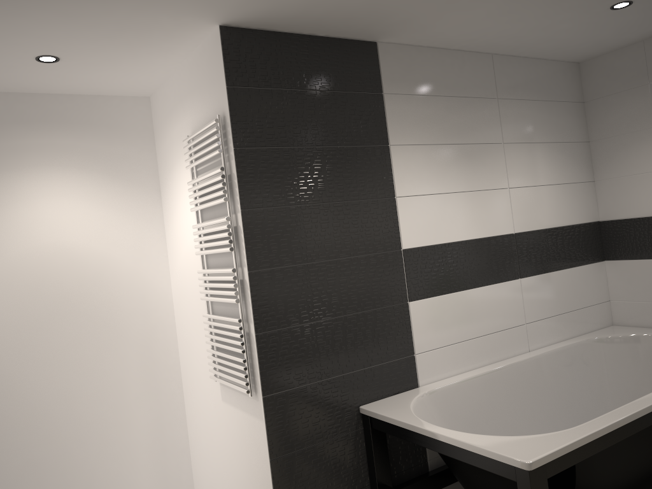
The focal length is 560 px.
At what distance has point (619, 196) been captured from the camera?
381 centimetres

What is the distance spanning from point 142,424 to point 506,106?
2947 mm

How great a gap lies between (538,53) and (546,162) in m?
0.70

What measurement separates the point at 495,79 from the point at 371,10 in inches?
48.6

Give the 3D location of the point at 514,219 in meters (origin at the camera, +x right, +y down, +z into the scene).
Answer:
(1.16, -0.04, 3.48)

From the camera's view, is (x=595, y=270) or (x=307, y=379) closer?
(x=307, y=379)

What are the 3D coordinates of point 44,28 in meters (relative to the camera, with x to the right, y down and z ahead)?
(-1.18, -0.83, 2.37)

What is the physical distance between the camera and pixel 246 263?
253cm

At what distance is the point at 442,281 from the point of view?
10.3ft

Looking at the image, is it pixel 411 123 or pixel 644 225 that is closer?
pixel 411 123

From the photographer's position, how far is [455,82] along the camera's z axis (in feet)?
10.8

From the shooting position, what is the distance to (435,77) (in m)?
3.22

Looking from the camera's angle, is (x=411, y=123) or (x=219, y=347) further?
(x=411, y=123)

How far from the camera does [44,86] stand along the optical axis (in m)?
3.12

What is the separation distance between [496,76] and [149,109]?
85.5 inches

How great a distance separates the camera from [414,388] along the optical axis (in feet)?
9.72

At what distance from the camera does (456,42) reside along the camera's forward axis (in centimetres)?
321

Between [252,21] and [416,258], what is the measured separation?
146 cm

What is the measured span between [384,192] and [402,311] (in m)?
0.63

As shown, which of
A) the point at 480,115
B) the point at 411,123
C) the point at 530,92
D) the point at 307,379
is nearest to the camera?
the point at 307,379

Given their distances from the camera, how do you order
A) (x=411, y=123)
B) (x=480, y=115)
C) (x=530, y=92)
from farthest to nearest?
(x=530, y=92)
(x=480, y=115)
(x=411, y=123)

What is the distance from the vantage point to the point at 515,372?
3.24m

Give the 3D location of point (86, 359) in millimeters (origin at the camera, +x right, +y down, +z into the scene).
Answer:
(-1372, 766, 3239)
